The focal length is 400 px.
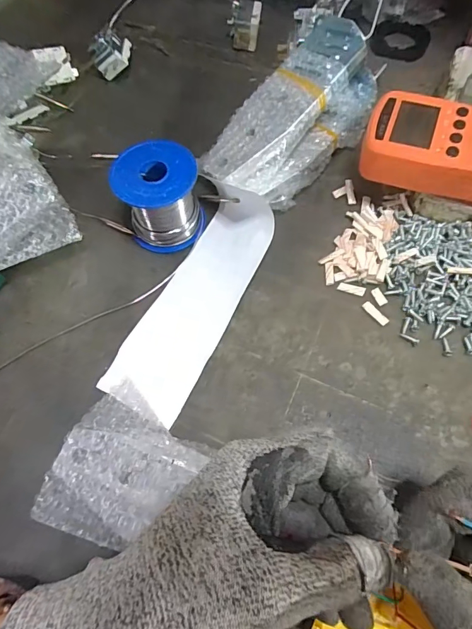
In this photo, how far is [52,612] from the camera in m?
0.15

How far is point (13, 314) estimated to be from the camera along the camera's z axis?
1.037ft

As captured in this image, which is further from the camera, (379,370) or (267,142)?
(267,142)

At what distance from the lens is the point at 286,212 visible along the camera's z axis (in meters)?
0.35

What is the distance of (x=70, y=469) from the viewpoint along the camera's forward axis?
0.821 feet

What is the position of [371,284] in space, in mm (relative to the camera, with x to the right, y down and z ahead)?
(106, -23, 314)

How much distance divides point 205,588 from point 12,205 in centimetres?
28.2

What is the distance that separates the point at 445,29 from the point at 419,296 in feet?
1.06

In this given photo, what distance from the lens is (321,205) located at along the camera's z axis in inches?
13.85

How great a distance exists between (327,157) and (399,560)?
302 millimetres

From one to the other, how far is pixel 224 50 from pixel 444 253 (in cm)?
32.4

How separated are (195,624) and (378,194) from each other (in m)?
0.33

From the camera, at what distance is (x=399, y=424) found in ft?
0.90

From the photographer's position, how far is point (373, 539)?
17.1 cm

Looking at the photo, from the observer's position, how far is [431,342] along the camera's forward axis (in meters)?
0.29

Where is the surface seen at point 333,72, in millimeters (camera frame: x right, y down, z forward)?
(80, -198, 330)

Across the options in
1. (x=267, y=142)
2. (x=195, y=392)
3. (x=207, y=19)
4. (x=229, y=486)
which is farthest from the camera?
(x=207, y=19)

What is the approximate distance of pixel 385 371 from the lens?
0.951ft

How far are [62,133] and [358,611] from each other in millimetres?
426

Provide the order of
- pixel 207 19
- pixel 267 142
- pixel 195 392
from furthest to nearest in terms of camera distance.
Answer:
pixel 207 19
pixel 267 142
pixel 195 392

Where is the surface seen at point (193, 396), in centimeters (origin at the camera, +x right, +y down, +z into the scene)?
(-3.0, 5.8, 28.5)

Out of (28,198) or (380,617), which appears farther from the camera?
(28,198)

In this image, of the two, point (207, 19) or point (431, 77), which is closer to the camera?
point (431, 77)
